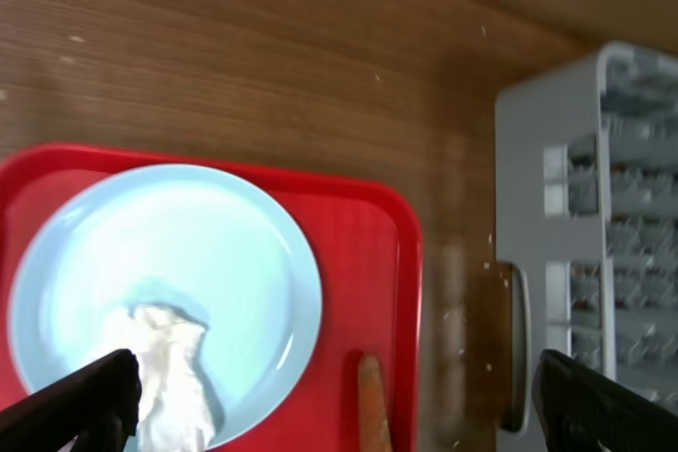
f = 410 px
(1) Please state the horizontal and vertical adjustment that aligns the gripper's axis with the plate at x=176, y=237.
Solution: left by 11.1 centimeters, then down by 5.6 centimeters
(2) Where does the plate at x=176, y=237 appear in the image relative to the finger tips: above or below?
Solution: above
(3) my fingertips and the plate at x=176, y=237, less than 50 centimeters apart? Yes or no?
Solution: yes
